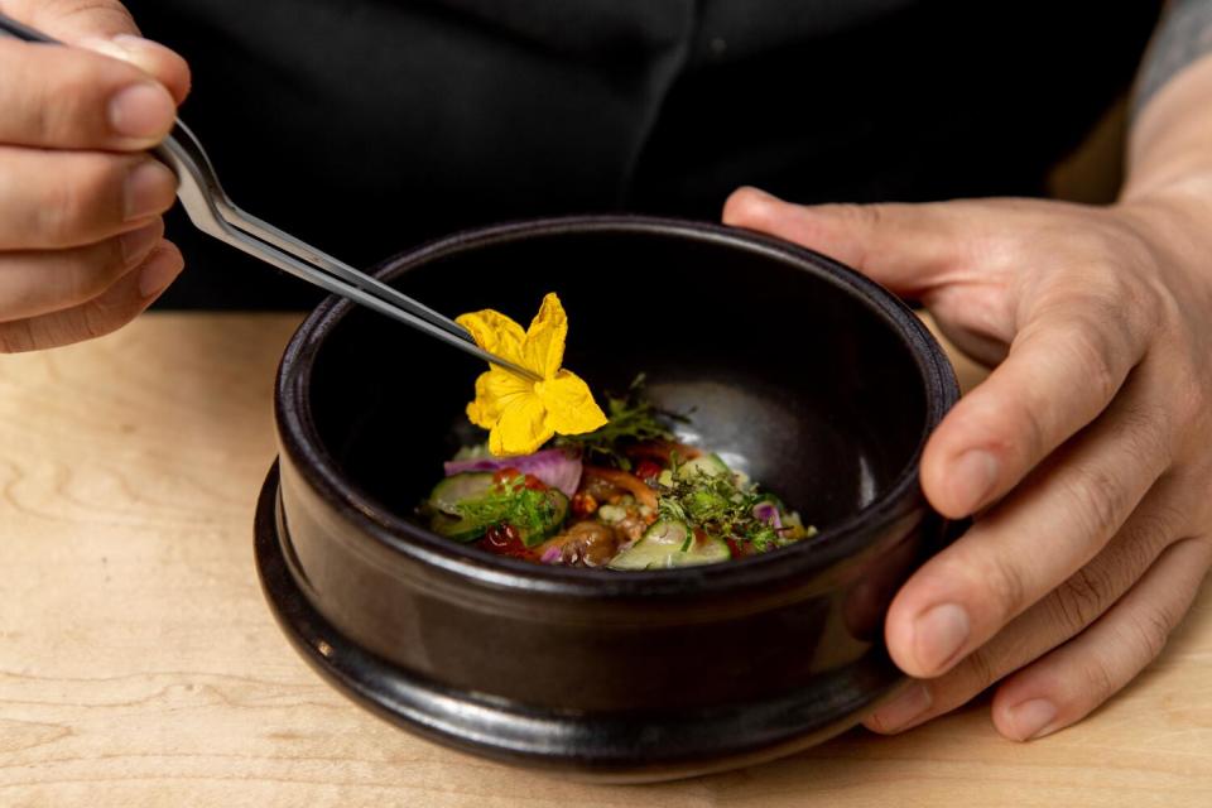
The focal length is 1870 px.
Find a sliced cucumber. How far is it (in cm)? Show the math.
Pixel: (671, 548)
Edge pixels: (611, 559), (726, 544)
Size in the image = √((726 - 611)² + (559 - 544)²) = 116 px
Actual size ≈ 2.7 cm
Distance from the camera = focal length · actual size / size in the image = 1870 · 2.7 / 116 = 43.5 cm
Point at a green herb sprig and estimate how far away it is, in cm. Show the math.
Pixel: (624, 428)
Edge pixels: (581, 452), (676, 413)
Size in the image = √((676 - 581)² + (452 - 413)²) = 103 px
Actual size ≈ 2.7 cm
Distance from the camera = focal length · actual size / size in the image = 1870 · 2.7 / 103 = 49.0 cm
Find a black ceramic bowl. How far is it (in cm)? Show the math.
Pixel: (610, 631)
Edge pixels: (261, 556), (918, 455)
Size in the image = √((918 - 261)² + (556 - 455)²) = 665 px
Actual size ≈ 13.9 cm
Distance from the camera = focal length · actual size / size in the image = 1870 · 13.9 / 665 = 39.1 cm
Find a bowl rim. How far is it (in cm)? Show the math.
Pixel: (582, 578)
Edge pixels: (279, 432), (946, 412)
Size in the image = √((946 - 279)² + (432 - 412)²) = 667 px
Actual size ≈ 13.6 cm
Distance from the camera = focal length · actual size / size in the image = 1870 · 13.6 / 667 = 38.1 cm
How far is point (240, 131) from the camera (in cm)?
59.2
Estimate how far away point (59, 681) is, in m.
0.435
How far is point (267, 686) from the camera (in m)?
0.434
